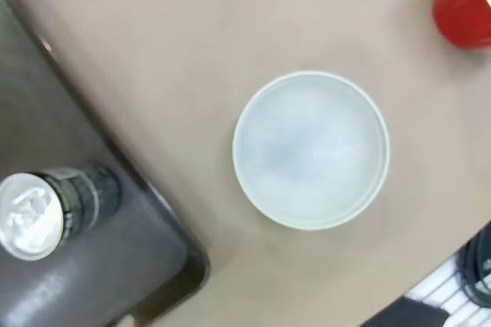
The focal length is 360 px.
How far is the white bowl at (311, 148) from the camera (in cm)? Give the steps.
Physical size: about 13.0 cm
Edges: (310, 72), (310, 229)
Size in the image = 229 - 72 = 157 px
Depth = focal length * physical size / size in the image = 360 * 13.0 / 157 = 29.8 cm
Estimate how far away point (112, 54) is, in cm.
26.7
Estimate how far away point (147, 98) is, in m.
0.278
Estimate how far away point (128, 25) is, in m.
0.262
